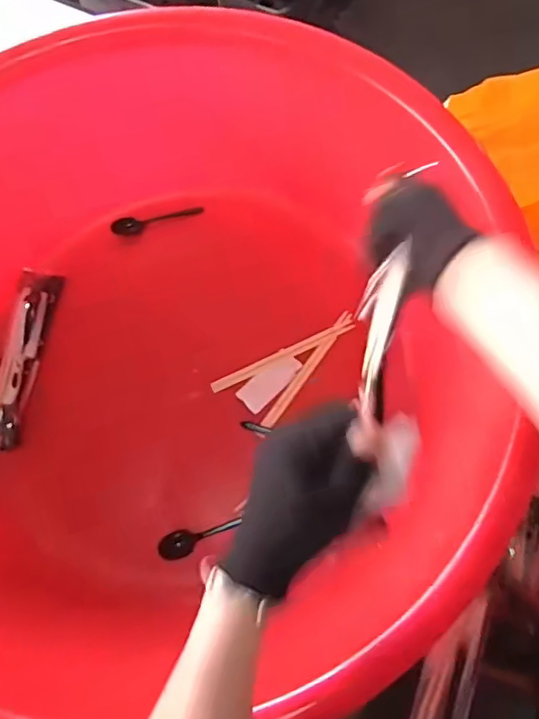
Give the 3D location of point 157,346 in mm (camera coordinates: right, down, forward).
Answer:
(-156, -19, 783)

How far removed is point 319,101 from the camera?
75.7 centimetres

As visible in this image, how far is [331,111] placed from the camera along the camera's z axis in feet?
2.50

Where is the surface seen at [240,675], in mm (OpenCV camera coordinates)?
(-17, 185, 335)

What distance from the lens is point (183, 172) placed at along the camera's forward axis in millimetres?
789

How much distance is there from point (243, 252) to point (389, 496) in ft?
1.82

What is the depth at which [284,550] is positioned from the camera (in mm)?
324

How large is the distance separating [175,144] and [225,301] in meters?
0.23

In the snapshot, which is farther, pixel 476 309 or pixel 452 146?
pixel 452 146

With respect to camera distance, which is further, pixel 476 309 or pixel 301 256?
pixel 301 256

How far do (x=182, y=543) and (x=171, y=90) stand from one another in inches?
23.08

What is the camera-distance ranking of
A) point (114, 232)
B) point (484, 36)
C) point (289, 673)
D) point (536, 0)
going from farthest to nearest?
point (484, 36), point (536, 0), point (114, 232), point (289, 673)

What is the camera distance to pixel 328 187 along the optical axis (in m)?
0.81

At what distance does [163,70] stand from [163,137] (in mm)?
85

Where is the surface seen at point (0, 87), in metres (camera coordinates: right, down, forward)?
(-0.314, -0.318, 0.643)

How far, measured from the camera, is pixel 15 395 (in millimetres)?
680

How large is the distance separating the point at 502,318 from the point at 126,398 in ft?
1.77

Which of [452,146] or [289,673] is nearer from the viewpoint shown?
[289,673]

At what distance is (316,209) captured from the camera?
821 millimetres

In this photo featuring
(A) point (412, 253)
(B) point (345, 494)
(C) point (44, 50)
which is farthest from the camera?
(C) point (44, 50)

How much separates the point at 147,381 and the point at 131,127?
1.141 ft

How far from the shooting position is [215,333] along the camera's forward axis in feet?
2.68

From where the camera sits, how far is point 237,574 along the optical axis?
33.0 centimetres
